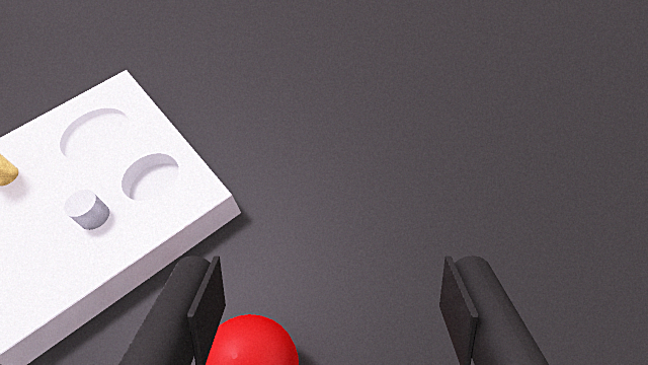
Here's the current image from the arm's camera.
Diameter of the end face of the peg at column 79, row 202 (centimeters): 1.7
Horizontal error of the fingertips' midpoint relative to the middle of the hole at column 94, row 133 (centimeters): 20.9
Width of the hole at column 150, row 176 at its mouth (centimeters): 3.4
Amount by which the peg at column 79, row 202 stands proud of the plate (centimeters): 1.4
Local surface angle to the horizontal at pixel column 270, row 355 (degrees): 38
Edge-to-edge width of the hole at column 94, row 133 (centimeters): 4.4
